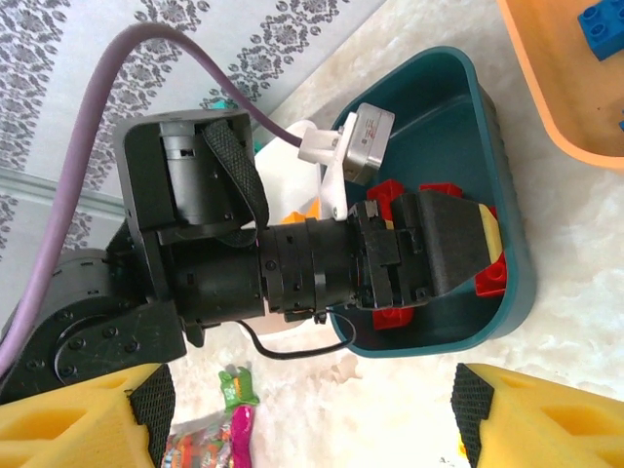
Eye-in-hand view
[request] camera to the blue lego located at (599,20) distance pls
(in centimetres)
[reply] 25.9 cm
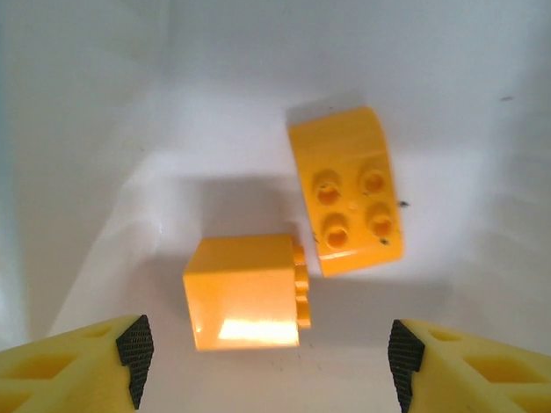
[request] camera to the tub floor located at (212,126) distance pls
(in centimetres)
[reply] 13.4 cm
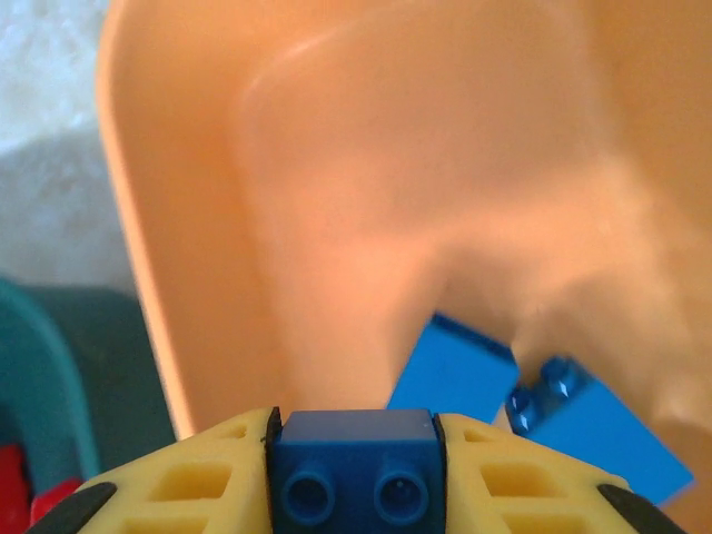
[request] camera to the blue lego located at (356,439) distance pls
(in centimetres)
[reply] 7.1 cm
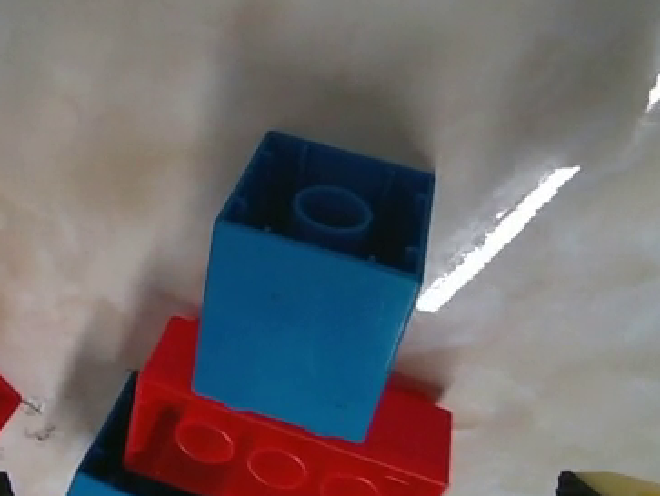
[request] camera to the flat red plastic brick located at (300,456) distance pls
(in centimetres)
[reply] 14.4 cm
